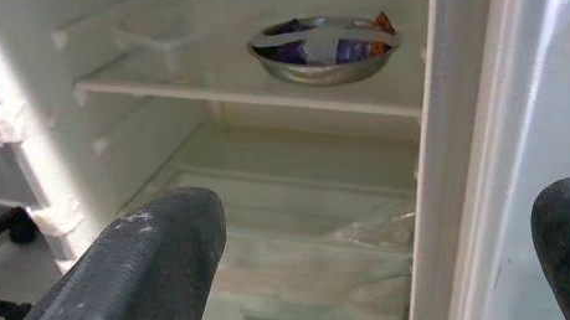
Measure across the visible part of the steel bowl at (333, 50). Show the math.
Physical size ≈ 14.6 cm
Edges: (253, 55), (398, 46)
Size in pixels = √((398 - 253)² + (55 - 46)²) = 145 px
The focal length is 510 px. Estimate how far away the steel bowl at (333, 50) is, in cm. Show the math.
Depth = focal length · physical size / size in pixels = 510 · 14.6 / 145 = 51.4 cm
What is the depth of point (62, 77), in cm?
51.5
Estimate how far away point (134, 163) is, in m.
0.633
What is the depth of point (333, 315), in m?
0.635
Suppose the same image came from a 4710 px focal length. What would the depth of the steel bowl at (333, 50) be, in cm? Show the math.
Depth = focal length · physical size / size in pixels = 4710 · 14.6 / 145 = 474.2 cm
